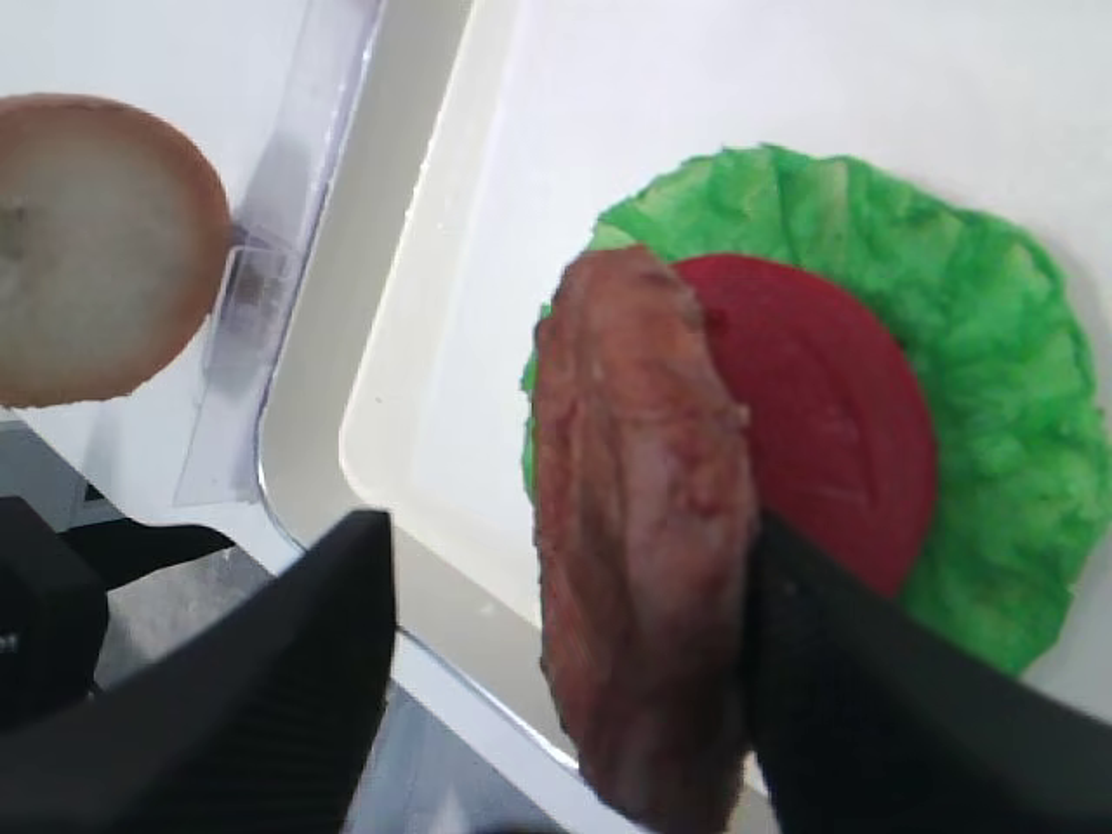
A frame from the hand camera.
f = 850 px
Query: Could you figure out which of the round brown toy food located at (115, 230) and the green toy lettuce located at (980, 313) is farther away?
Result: My answer is the round brown toy food.
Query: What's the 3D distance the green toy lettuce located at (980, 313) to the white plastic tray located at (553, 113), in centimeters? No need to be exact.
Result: roughly 12 centimetres
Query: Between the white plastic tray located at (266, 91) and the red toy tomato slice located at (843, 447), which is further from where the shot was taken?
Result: The more distant is the white plastic tray.
